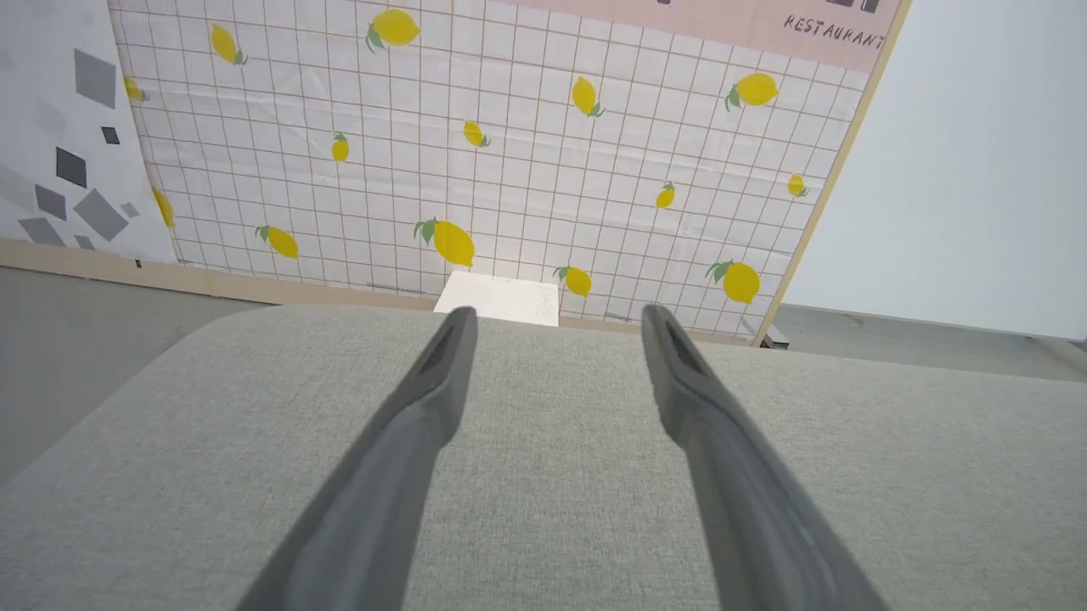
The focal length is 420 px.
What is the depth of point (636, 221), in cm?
80.6
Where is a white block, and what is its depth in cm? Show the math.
Location: (500, 298)
Endpoints: (444, 288), (559, 303)
Size in pixels = sqrt((559 - 444)^2 + (303 - 288)^2) = 116 px
True size: about 22.4 cm
Depth = focal length * true size / size in pixels = 420 * 22.4 / 116 = 81.1 cm
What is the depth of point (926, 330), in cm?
115.2
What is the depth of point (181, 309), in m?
0.87
